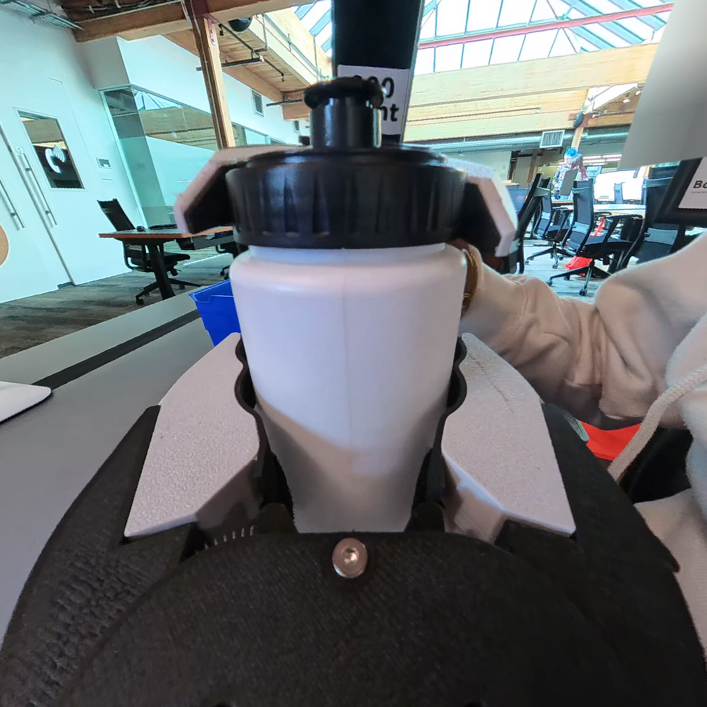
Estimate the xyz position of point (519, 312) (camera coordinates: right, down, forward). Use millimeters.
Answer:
(144, -35, 258)

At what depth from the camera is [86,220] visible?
163.19 inches

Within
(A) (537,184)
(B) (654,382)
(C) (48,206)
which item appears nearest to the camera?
(B) (654,382)

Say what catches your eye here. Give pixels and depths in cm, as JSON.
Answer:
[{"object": "white bottle", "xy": [346, 344], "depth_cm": 7.0}]

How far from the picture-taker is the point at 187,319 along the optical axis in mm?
605

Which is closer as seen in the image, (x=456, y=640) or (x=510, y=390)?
(x=456, y=640)

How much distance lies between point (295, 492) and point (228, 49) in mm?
7144

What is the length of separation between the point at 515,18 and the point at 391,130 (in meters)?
7.329

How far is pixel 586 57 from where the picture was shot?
491.9cm

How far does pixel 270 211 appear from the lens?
63 mm

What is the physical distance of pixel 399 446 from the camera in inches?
3.46

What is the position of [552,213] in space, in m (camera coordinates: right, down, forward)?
(2.471, -1.739, 3.682)

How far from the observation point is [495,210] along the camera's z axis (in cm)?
7.6

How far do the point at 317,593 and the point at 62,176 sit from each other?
584.0 cm

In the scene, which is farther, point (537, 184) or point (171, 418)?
point (537, 184)

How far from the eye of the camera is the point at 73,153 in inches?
155.36

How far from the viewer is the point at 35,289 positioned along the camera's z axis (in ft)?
12.089

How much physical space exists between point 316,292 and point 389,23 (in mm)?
169
